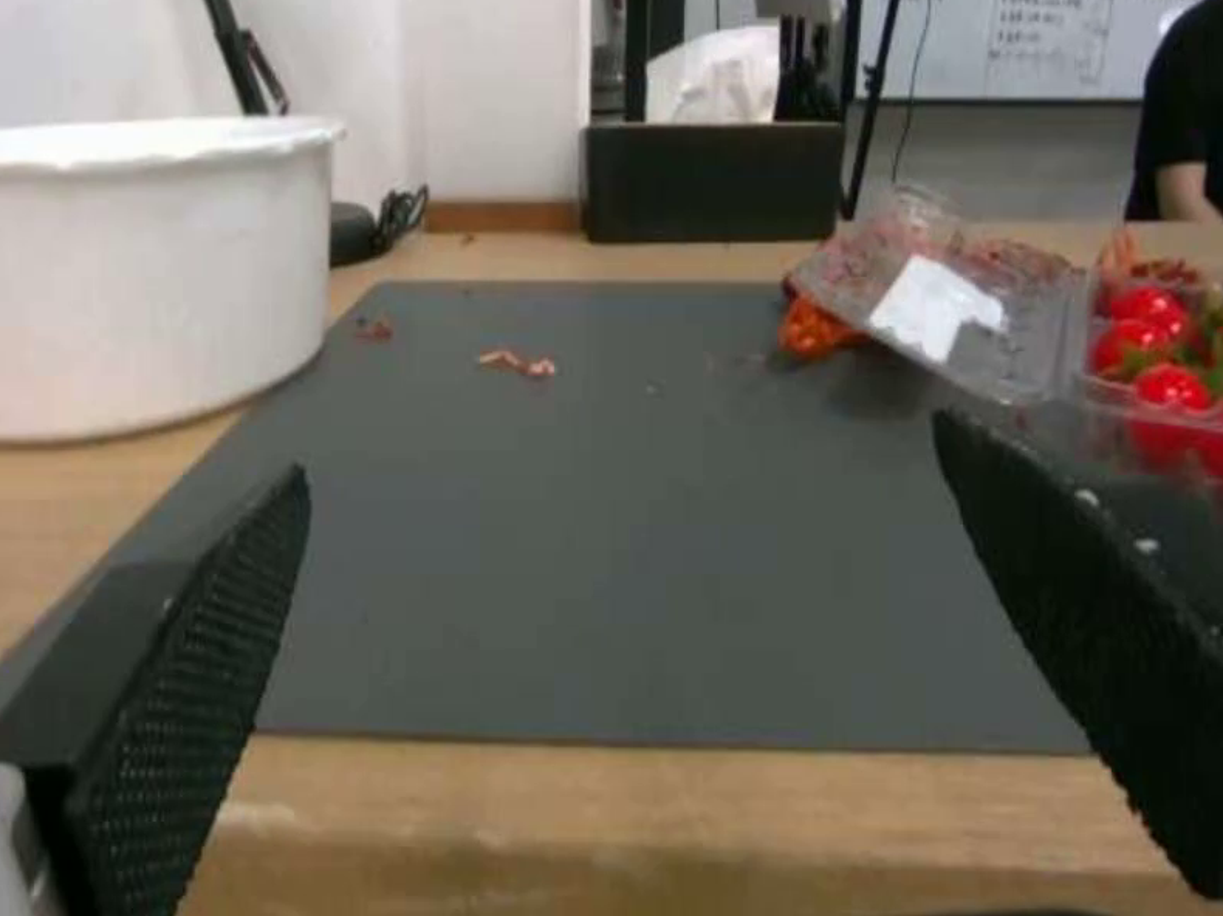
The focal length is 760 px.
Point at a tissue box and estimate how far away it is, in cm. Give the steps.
Location: (655, 181)
Endpoints: (581, 184), (839, 181)
Size in pixels = √((839 - 581)² + (184 - 181)²) = 258 px
Actual size ≈ 23.1 cm
Distance from the camera = focal length · actual size / size in pixels = 760 · 23.1 / 258 = 68.0 cm
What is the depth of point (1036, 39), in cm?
240.2
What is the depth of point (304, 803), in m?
0.168
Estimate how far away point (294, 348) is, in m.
0.385
